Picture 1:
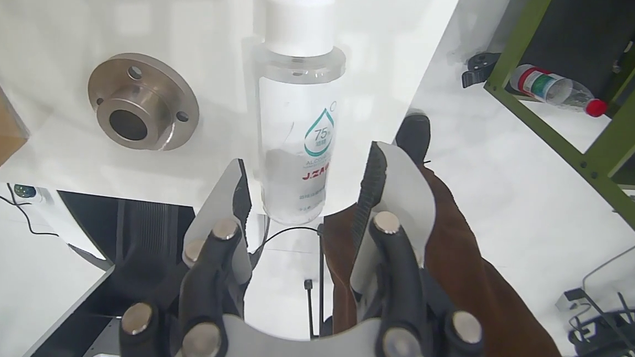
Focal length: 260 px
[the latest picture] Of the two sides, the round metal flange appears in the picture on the left.
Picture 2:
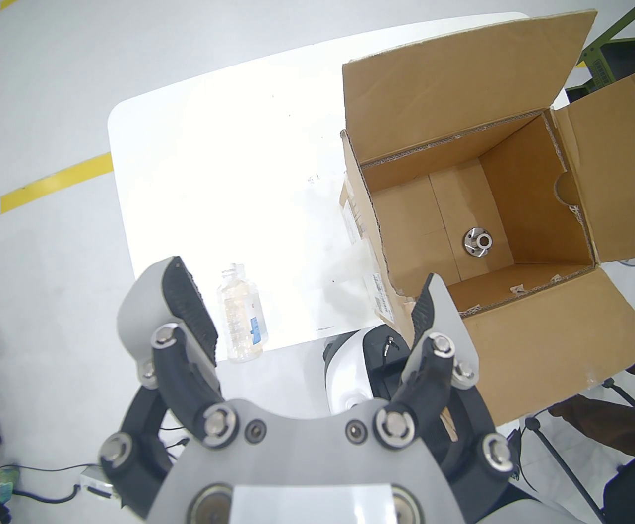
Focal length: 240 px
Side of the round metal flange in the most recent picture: right.
